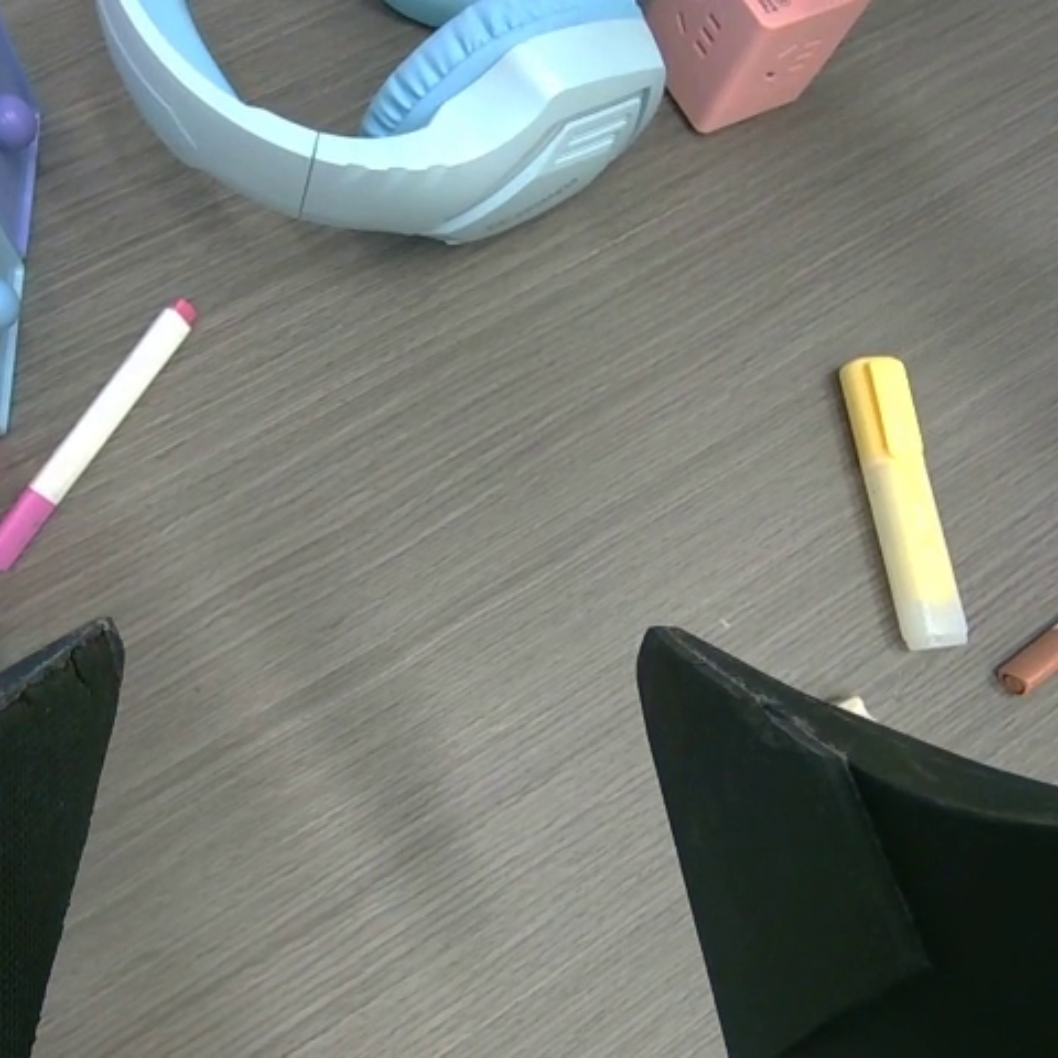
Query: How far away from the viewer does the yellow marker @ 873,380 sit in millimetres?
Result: 338 millimetres.
